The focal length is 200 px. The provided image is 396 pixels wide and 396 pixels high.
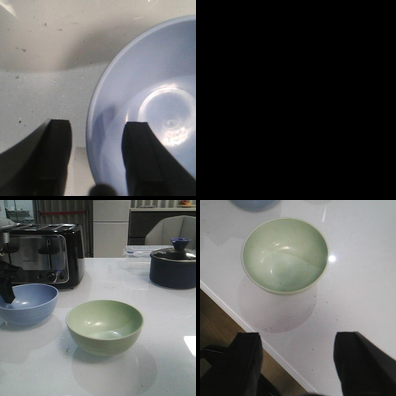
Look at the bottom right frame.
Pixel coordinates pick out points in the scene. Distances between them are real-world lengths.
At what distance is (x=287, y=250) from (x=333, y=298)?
0.118m

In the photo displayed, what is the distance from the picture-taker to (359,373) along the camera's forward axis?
85 mm

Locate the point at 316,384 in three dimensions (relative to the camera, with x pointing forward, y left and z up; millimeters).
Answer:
(302, -27, -126)

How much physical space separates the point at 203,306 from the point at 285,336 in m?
1.081

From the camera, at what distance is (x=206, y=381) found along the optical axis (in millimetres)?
75

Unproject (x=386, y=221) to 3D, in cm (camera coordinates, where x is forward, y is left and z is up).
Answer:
(41.0, -17.8, 15.4)

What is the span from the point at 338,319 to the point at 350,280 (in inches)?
3.02

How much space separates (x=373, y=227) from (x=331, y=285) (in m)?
0.155

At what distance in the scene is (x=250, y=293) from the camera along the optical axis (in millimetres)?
349

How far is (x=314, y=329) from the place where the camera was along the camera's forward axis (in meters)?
0.329

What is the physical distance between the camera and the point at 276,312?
1.108 feet

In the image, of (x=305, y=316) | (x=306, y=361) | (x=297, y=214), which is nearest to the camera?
(x=306, y=361)

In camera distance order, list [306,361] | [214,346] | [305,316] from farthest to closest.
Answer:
[214,346]
[305,316]
[306,361]

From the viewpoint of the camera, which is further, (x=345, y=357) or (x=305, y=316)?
(x=305, y=316)

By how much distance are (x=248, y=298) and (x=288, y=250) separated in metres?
0.110

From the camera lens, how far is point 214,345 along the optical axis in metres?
1.156

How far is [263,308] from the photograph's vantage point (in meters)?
0.340

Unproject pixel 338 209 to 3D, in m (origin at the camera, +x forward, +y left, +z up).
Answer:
(0.420, -0.084, 0.185)

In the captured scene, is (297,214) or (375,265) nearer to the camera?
(375,265)

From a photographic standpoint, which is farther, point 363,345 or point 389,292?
point 389,292

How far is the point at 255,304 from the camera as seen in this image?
1.121ft

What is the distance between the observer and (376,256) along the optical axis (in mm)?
380

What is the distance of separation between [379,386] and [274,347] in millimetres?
254
